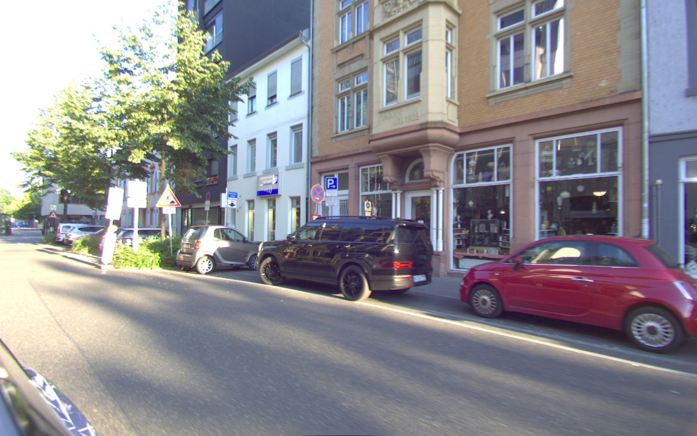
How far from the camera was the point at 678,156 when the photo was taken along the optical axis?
25.1ft

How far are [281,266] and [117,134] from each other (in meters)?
10.3

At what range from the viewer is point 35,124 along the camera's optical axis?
102 feet

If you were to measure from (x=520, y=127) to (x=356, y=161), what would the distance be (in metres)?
6.30

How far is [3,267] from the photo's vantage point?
43.0ft

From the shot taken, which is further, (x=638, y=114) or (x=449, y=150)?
(x=449, y=150)

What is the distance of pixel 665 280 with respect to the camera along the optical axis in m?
4.71

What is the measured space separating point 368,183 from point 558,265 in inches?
397

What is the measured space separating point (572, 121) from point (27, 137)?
3749 cm

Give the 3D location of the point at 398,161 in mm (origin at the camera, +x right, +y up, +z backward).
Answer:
(1906, 1839, -12376)

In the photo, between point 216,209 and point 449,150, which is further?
point 216,209

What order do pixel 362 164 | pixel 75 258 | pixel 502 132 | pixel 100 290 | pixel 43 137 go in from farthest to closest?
pixel 43 137 → pixel 75 258 → pixel 362 164 → pixel 502 132 → pixel 100 290

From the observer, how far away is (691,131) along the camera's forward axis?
7.45m

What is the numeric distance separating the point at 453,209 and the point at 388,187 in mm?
2740

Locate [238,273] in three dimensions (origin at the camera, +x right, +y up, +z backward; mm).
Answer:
(-3596, -1875, -12469)

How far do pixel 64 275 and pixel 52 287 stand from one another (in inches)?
120

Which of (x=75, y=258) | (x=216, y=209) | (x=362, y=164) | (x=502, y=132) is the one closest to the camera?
(x=502, y=132)

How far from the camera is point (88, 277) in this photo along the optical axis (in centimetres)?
1054

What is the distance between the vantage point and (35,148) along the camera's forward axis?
2993 cm

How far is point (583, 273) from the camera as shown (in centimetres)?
532

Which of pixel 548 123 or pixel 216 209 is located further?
pixel 216 209

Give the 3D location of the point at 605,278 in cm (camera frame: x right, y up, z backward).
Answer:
(370, -85, -511)

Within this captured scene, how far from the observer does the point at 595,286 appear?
5.15 m
